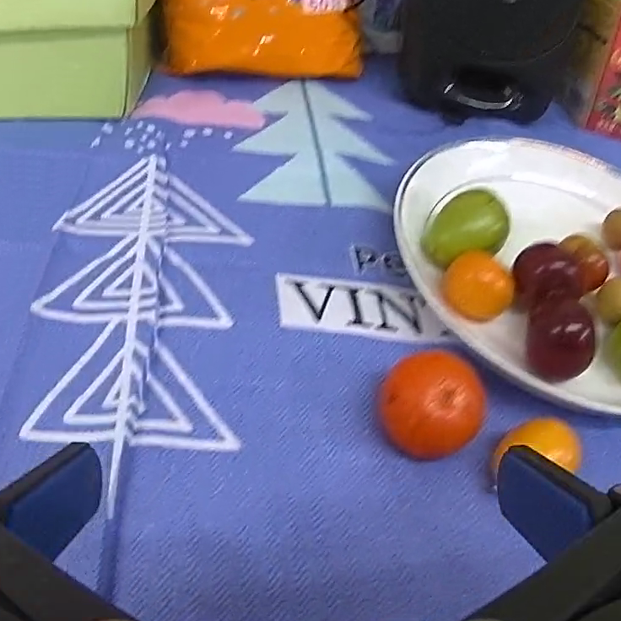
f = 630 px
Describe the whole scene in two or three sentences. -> A table is covered with a blue cloth printed with trees and some lettering. A plate of mixed fruit sits on the right, with two orange fruits lying on the cloth beside it and the gripper's fingers showing at the bottom corners. Along the back are a light green box, a shiny orange package and a black object.
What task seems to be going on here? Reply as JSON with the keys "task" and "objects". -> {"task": "probably picking up fruit from the table and putting it on the plate", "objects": ["orange fruits", "plate"]}
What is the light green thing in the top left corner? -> It looks like a box with a lid.
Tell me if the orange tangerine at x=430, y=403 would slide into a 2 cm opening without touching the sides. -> No.
